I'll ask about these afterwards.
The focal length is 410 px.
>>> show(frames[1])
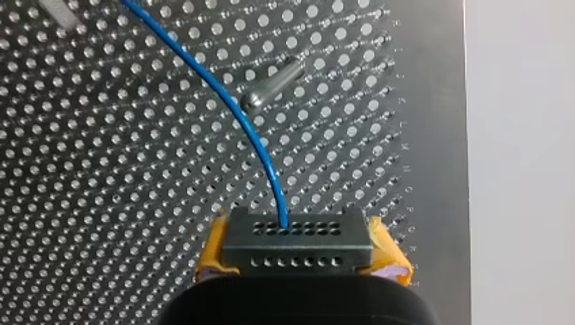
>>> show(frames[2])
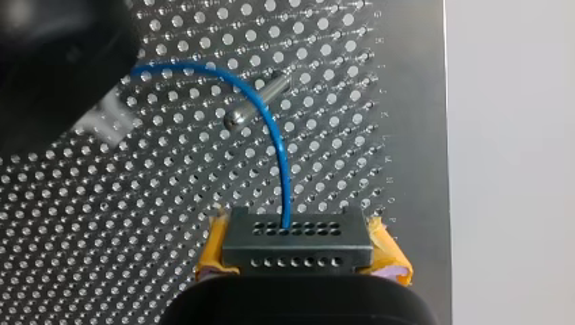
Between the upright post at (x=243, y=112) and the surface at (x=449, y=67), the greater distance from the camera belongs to the surface at (x=449, y=67).
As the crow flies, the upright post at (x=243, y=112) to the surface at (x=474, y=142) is 22.6 centimeters.
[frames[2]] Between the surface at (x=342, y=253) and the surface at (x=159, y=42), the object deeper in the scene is the surface at (x=159, y=42).
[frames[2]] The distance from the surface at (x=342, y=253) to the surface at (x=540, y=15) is 29.8 centimeters.
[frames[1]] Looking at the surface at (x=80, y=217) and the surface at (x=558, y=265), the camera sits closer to the surface at (x=558, y=265).
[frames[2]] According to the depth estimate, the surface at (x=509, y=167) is 34.9 centimeters from the camera.
